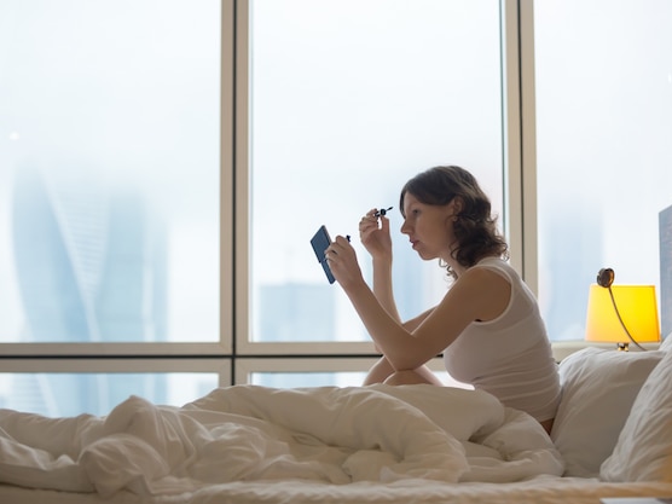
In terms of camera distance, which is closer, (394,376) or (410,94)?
(394,376)

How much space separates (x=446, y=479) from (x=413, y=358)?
2.22 ft

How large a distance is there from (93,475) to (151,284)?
103 inches

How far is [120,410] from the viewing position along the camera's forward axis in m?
1.41

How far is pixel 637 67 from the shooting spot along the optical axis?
383cm

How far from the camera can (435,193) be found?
2323 millimetres

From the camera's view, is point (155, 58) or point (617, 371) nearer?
point (617, 371)

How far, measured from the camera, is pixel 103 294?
3.85 meters

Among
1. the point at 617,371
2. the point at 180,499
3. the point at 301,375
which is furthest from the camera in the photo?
the point at 301,375

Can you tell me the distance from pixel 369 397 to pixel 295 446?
170mm

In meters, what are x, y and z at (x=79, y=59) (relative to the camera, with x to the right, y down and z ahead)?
(-1.18, -0.89, 3.95)

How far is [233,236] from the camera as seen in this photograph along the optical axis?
3.81 meters

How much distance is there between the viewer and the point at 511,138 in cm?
383

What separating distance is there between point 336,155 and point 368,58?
47 centimetres

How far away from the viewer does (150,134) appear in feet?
12.9

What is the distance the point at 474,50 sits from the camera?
392 cm

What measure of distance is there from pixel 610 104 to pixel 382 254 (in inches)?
69.1

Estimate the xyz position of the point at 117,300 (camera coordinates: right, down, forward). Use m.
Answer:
(-0.98, 0.22, 3.85)

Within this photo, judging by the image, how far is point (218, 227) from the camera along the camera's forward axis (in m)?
3.87

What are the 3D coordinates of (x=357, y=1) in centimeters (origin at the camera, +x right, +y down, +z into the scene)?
(10, -115, 392)

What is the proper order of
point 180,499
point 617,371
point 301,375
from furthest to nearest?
point 301,375 > point 617,371 > point 180,499

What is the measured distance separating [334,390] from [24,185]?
2754 millimetres

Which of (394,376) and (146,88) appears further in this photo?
(146,88)
